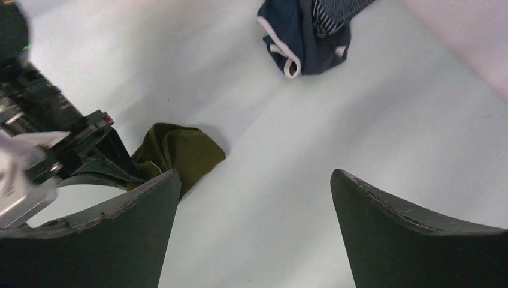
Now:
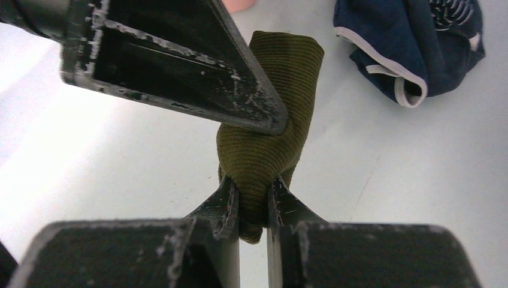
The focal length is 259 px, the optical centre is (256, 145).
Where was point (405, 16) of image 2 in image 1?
[297, 18]
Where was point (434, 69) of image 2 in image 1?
[309, 57]
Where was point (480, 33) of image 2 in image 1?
[347, 47]
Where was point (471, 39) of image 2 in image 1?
[337, 47]
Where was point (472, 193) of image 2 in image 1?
[316, 140]
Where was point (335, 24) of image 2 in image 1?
[258, 14]
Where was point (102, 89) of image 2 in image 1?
moved
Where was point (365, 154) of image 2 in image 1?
[256, 102]
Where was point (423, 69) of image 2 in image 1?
[301, 53]
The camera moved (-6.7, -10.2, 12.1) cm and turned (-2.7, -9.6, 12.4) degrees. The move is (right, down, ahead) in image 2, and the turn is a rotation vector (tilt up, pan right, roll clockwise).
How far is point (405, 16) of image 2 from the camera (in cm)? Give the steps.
Match in image 1: (297, 18)
Lens distortion: small
With the camera's turn undone = (297, 18) rotated by (2.7, 9.6, -12.4) degrees = (313, -13)
Parallax in x = 313 - 405 = -92 px
Pixels from centre = 313 - 256 = 57 px
Depth = (focal length × move right - pixels from centre × move ahead) / parallax = (259 × (-6.7) - 57 × 12.1) / (-92) = (-1735.3 - 689.7) / (-92) = -2425 / (-92) = 26.4 cm
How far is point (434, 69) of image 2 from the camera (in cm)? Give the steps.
Match in image 1: (309, 57)
Lens distortion: small
With the camera's turn undone = (309, 57) rotated by (2.7, 9.6, -12.4) degrees = (334, 24)
Parallax in x = 334 - 434 = -100 px
Pixels from centre = 334 - 256 = 78 px
Depth = (focal length × move right - pixels from centre × move ahead) / parallax = (259 × (-6.7) - 78 × 12.1) / (-100) = (-1735.3 - 943.8) / (-100) = -2679.1 / (-100) = 26.8 cm
